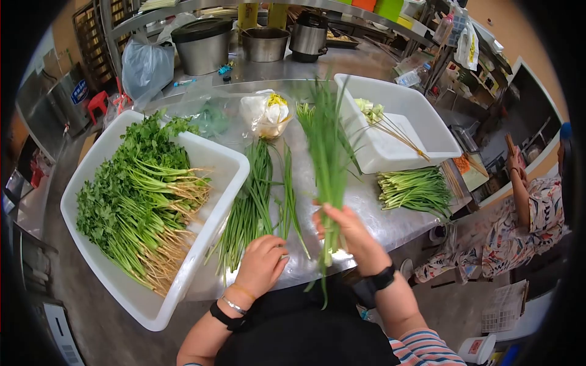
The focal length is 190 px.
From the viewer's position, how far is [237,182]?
1.076 feet

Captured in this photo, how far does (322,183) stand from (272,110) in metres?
0.315

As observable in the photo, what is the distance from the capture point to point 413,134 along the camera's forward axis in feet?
2.342

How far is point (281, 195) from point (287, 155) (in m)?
0.133

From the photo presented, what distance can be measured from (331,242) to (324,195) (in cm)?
9.2

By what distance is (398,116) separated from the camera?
76.6 centimetres

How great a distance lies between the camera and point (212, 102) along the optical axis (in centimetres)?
52.4

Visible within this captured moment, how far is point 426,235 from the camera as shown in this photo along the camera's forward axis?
1228 millimetres

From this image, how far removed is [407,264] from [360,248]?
112.7cm

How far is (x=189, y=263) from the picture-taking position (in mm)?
243

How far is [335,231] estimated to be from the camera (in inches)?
13.44

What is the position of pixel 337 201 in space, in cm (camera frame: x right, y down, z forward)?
(9.1, 3.7, 35.3)

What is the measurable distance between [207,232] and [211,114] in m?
0.406

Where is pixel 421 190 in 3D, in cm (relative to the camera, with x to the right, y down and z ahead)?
(44.2, 2.5, 52.2)

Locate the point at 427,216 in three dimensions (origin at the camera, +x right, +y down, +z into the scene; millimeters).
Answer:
(481, 119, 523)

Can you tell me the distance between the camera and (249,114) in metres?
0.498

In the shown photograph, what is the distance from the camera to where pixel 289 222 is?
0.457 metres

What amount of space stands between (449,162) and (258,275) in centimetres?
97.2
